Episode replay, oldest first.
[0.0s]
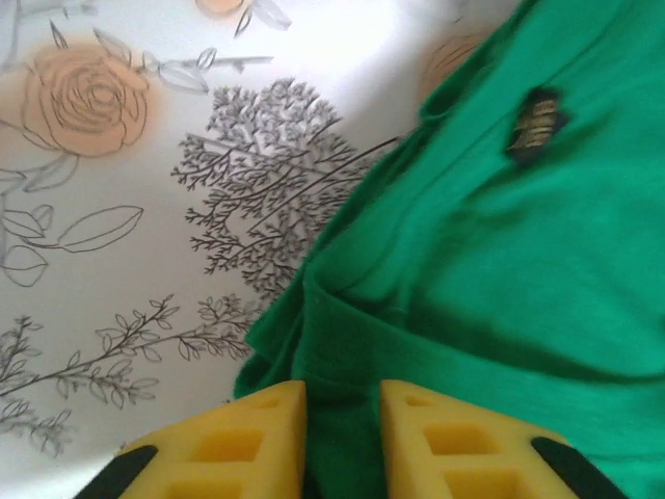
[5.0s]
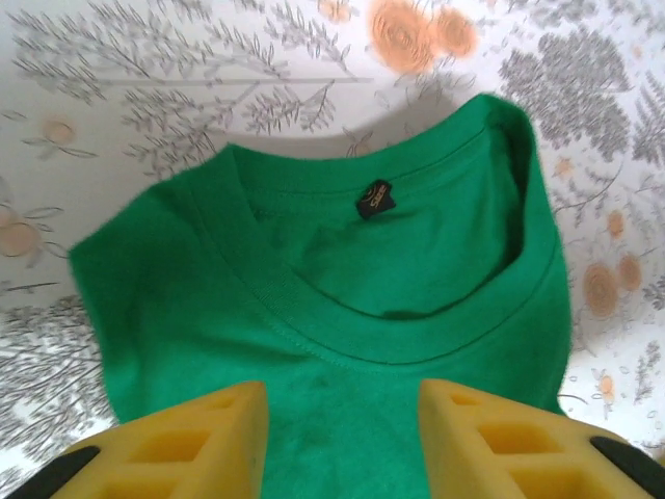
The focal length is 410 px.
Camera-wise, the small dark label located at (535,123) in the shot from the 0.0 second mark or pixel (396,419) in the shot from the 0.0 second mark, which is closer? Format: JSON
{"value": "pixel (396,419) in the shot from the 0.0 second mark"}
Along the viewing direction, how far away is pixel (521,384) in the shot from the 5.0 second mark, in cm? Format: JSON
{"value_cm": 19.4}
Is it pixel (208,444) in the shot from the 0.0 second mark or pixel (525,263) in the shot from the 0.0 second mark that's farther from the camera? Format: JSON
{"value": "pixel (525,263) in the shot from the 0.0 second mark"}
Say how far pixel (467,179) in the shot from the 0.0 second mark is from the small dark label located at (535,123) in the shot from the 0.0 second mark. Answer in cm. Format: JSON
{"value_cm": 2.3}
